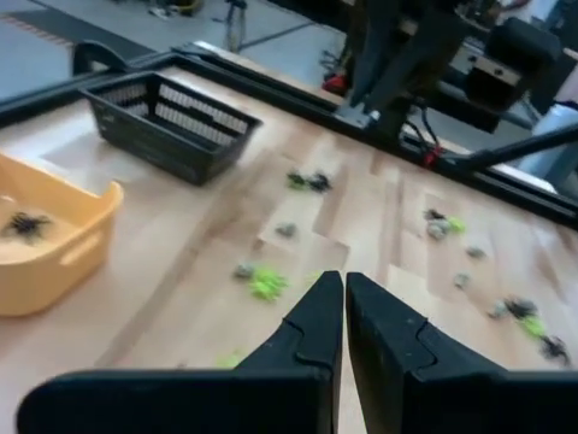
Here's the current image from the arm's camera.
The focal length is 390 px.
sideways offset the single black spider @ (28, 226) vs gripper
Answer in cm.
22.1 to the left
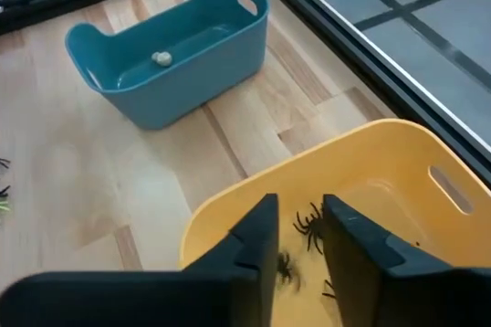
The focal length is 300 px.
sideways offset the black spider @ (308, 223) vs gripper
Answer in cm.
1.1 to the right
